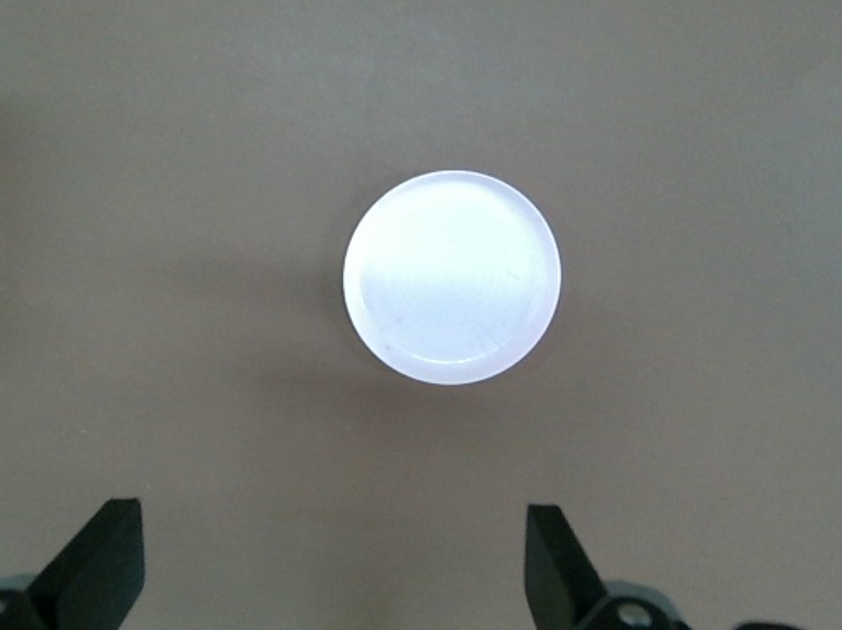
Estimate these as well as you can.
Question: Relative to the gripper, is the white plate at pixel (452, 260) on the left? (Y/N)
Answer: N

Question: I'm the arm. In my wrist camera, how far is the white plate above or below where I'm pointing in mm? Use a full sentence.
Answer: For the arm to point straight at the white plate, its up/down shift in the gripper's own frame is 30 millimeters up.

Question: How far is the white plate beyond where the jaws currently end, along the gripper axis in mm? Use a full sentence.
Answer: The forward offset of the white plate from the gripper's fingertips along the gripper's axis is 408 millimeters.

